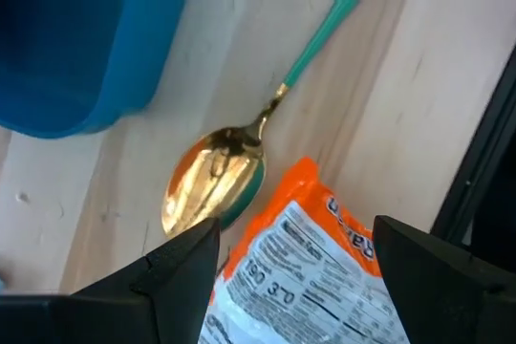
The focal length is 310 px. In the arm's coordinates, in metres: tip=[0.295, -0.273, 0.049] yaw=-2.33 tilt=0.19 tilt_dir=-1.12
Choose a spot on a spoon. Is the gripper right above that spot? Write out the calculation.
Spoon: pixel (219, 173)
Where the gripper would land: (289, 209)
Gap right in the picture ≈ -0.031 m
Gap up in the picture ≈ 0.015 m
Picture right, in the arm's axes = (cos(yaw), sin(yaw)) = (cos(-2.33), sin(-2.33)) = (-0.688, -0.725)
Picture up, in the arm's axes = (-sin(yaw), cos(yaw)) = (0.725, -0.688)
Move = gap right × picture right + gap up × picture up = -0.031 × (-0.688, -0.725) + 0.015 × (0.725, -0.688) = (0.032, 0.012) m
New position = tip + move = (0.295, -0.273) + (0.032, 0.012) = (0.327, -0.261) m
Distance to move = √(0.032² + 0.012²) = 0.034 m
Lined up (within 0.02 m)? 0.034 ≥ 0.02, so no
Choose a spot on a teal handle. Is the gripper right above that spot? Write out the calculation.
Teal handle: pixel (333, 20)
Where the gripper would land: (289, 209)
Gap right in the picture ≈ 0.027 m
Gap up in the picture ≈ 0.088 m
Picture right, in the arm's axes = (cos(yaw), sin(yaw)) = (cos(-2.33), sin(-2.33)) = (-0.688, -0.725)
Picture up, in the arm's axes = (-sin(yaw), cos(yaw)) = (0.725, -0.688)
Move = gap right × picture right + gap up × picture up = 0.027 × (-0.688, -0.725) + 0.088 × (0.725, -0.688) = (0.045, -0.080) m
New position = tip + move = (0.295, -0.273) + (0.045, -0.080) = (0.340, -0.353) m
Distance to move = √(0.045² + (-0.080)²) = 0.092 m
Lined up (within 0.02 m)? 0.092 ≥ 0.02, so no
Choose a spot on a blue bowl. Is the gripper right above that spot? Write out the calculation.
Blue bowl: pixel (63, 57)
Where the gripper would land: (289, 209)
Gap right in the picture ≈ -0.108 m
Gap up in the picture ≈ 0.071 m
Picture right, in the arm's axes = (cos(yaw), sin(yaw)) = (cos(-2.33), sin(-2.33)) = (-0.688, -0.725)
Picture up, in the arm's axes = (-sin(yaw), cos(yaw)) = (0.725, -0.688)
Move = gap right × picture right + gap up × picture up = -0.108 × (-0.688, -0.725) + 0.071 × (0.725, -0.688) = (0.126, 0.029) m
New position = tip + move = (0.295, -0.273) + (0.126, 0.029) = (0.421, -0.244) m
Distance to move = √(0.126² + 0.029²) = 0.129 m
Lined up (within 0.02 m)? 0.129 ≥ 0.02, so no
